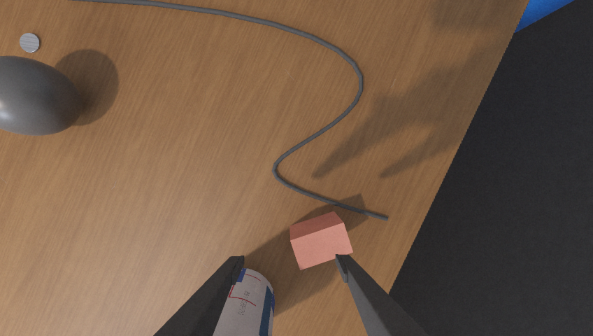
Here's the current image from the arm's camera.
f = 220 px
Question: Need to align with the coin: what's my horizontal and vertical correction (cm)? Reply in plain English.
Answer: 26.2 centimetres to the left and 18.2 centimetres up, then it's aligned.

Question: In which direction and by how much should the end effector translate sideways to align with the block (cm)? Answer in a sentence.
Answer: It comes to 2.7 centimetres to the right.

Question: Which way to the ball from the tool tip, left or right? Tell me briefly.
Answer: The ball? left.

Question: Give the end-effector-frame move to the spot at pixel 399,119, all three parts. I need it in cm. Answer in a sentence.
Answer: Go 12.1 centimetres to the right, 10.8 centimetres up and 9.8 centimetres forward.

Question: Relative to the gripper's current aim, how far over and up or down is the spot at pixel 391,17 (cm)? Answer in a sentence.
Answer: Correction is 11.0 centimetres to the right and 21.7 centimetres up.

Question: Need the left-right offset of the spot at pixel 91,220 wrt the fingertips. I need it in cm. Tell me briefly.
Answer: Probably 21.2 centimetres to the left.

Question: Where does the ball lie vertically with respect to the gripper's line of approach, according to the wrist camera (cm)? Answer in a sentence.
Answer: Jog 11.4 centimetres up.

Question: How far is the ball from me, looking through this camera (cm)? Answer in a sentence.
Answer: I'd estimate 17.6 centimetres.

